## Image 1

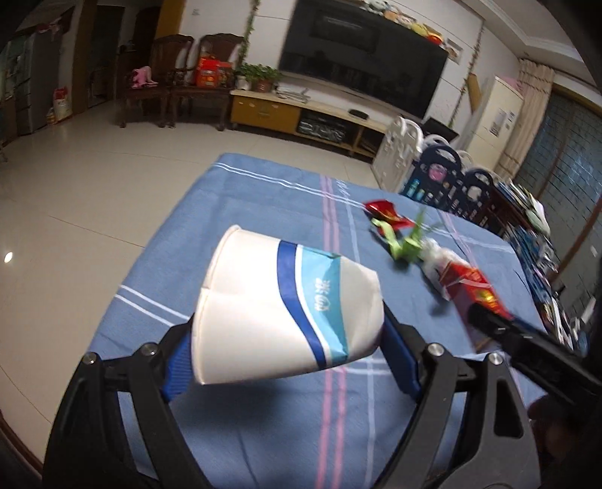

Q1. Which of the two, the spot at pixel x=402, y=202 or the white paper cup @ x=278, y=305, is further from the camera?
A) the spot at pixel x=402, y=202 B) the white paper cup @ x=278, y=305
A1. A

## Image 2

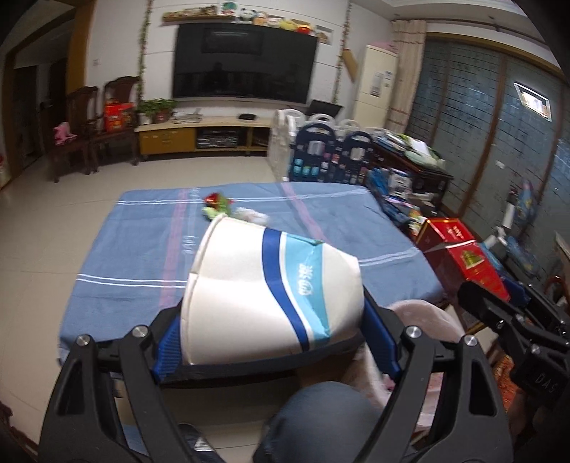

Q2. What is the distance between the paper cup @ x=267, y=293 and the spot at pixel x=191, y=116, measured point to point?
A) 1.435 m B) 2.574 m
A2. B

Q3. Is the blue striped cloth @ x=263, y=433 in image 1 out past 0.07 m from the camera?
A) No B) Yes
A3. B

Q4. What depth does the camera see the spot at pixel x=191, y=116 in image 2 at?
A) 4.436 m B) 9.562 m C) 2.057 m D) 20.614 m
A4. C

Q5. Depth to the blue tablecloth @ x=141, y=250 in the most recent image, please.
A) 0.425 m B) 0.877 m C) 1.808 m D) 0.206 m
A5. A

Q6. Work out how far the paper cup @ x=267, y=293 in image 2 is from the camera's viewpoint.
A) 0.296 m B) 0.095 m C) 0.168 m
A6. B

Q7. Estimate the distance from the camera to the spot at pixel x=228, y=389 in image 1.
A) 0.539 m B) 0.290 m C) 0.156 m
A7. C

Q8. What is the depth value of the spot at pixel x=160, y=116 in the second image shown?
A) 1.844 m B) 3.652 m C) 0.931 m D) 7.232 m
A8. A

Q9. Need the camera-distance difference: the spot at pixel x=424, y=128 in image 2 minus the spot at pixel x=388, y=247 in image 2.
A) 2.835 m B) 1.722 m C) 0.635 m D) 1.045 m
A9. B

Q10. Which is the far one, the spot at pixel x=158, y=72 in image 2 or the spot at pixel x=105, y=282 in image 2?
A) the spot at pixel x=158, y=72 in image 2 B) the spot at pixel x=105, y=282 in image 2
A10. A

